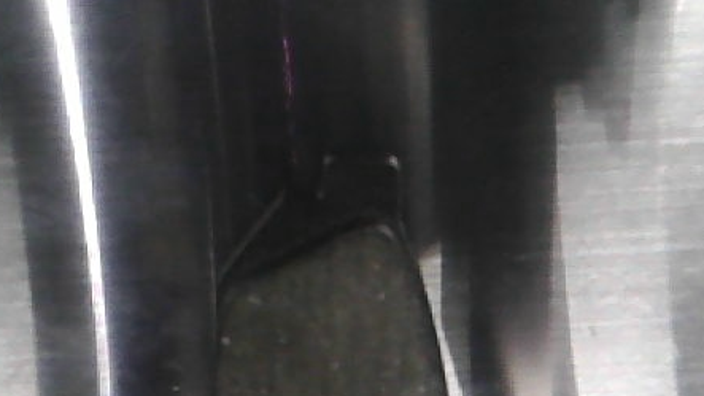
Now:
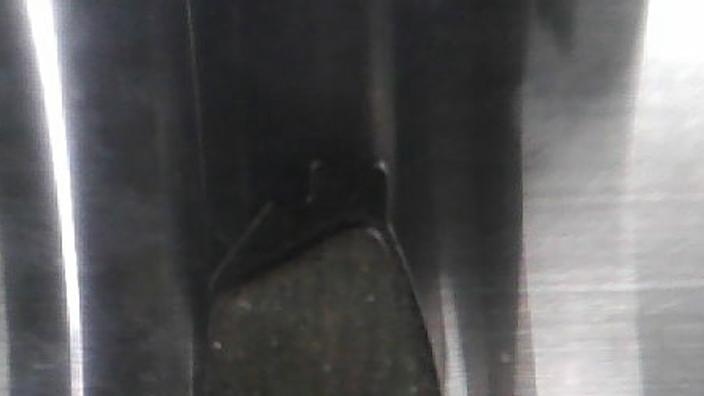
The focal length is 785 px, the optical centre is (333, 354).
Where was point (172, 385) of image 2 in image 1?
[201, 365]
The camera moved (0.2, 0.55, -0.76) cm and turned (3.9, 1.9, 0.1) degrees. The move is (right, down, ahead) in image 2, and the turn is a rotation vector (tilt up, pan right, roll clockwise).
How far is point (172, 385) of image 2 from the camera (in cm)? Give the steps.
Same point in image 1: (201, 365)
Lens distortion: small
With the camera's turn undone = (201, 365) rotated by (-3.9, -1.9, -0.1) degrees = (174, 419)
Shift in y = 419 - 385 = 34 px
Pixels from centre = 419 - 354 = 65 px
Depth = (focal length × move down - pixels from centre × move ahead) / shift = (785 × 0.55 - 65 × (-0.76)) / 34 = (431.75 - (-49.4)) / 34 = 481.15 / 34 = 14.2 cm
